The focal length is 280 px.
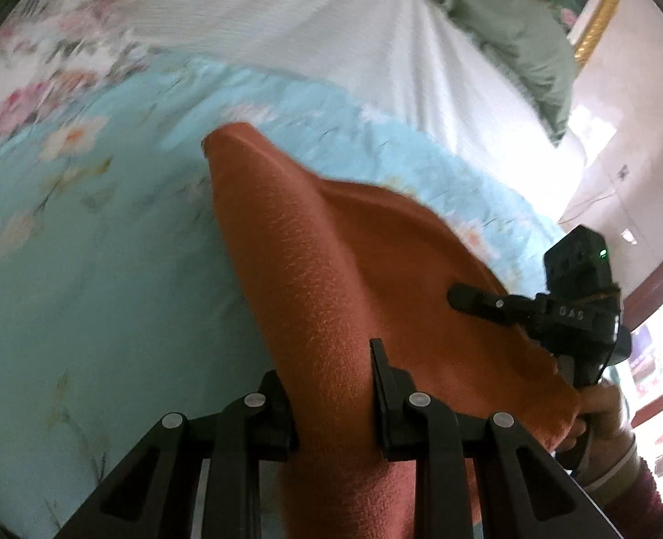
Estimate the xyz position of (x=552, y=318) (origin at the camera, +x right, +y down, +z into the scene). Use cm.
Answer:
(13.7, 3.0, 13.4)

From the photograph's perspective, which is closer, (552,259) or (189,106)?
(552,259)

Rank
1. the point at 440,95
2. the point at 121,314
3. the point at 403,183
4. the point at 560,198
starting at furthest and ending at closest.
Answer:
1. the point at 560,198
2. the point at 440,95
3. the point at 403,183
4. the point at 121,314

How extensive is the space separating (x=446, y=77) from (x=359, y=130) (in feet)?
0.816

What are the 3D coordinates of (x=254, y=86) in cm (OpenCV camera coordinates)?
(-12.7, -29.9, 37.8)

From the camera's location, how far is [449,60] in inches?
16.34

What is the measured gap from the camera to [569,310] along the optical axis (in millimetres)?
127

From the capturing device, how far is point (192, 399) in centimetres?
13.7

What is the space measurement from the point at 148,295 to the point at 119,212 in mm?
91

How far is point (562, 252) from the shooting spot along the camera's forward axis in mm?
197

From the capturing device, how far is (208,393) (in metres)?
0.143

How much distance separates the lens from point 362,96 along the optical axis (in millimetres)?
475

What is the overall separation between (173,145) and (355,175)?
23.2 centimetres

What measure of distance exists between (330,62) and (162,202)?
40.6 centimetres

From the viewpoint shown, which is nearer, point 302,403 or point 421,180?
point 302,403

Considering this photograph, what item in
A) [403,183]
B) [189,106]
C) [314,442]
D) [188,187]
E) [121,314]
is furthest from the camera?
[403,183]

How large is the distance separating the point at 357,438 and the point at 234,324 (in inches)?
5.05

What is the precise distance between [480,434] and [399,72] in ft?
1.887

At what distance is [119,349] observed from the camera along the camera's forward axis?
0.134 meters

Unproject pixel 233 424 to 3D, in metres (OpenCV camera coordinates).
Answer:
(-0.027, 0.042, 0.064)

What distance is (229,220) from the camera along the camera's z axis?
13.5 centimetres

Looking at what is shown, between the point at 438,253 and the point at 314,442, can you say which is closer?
the point at 314,442

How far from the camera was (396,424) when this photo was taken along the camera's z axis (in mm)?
70
